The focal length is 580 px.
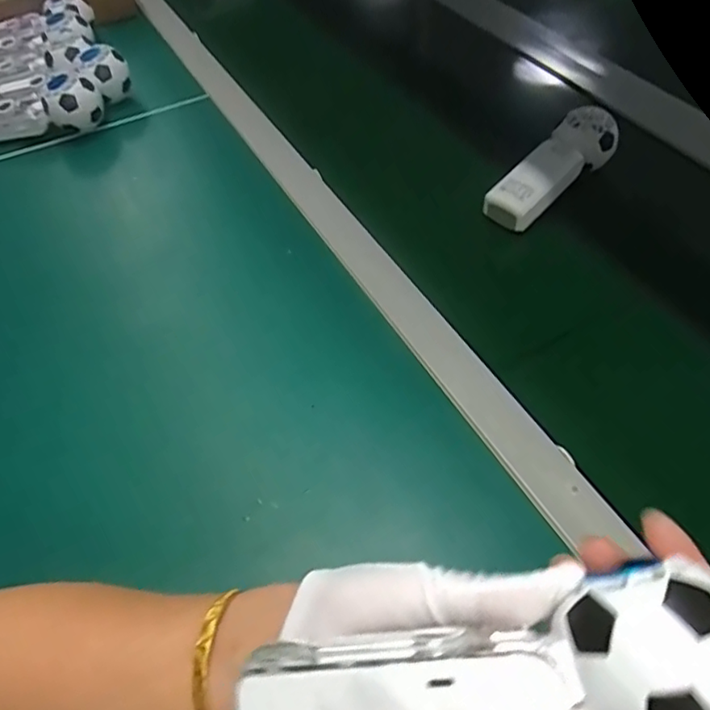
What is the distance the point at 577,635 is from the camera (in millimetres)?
194

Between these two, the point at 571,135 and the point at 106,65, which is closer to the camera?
the point at 571,135

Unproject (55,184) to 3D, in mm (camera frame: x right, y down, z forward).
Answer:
(-313, -178, 601)

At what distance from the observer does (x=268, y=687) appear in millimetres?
186

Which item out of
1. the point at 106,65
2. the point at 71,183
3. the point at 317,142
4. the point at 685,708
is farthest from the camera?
the point at 317,142

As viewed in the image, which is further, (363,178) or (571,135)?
(363,178)

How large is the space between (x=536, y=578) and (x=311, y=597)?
94 millimetres

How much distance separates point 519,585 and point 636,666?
44 mm

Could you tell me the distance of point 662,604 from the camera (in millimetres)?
182

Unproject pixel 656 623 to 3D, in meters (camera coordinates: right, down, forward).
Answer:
(0.094, 0.084, 0.180)

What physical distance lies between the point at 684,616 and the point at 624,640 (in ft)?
0.065

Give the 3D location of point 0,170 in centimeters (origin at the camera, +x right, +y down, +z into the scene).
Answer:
(-40.7, -21.2, 66.0)

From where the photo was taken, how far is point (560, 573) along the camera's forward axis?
0.207m

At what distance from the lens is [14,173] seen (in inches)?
25.66

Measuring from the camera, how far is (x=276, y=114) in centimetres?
125.9

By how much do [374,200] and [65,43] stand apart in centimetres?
111.4

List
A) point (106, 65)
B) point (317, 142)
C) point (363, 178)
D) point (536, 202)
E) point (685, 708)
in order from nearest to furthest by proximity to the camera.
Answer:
point (685, 708) < point (536, 202) < point (106, 65) < point (317, 142) < point (363, 178)

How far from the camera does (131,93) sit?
2.374 feet

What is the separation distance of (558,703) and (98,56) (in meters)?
0.774

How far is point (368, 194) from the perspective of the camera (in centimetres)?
169.9

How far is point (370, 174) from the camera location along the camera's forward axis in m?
1.745

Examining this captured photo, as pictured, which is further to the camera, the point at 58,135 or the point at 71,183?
the point at 58,135

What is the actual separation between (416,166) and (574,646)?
1.765 meters
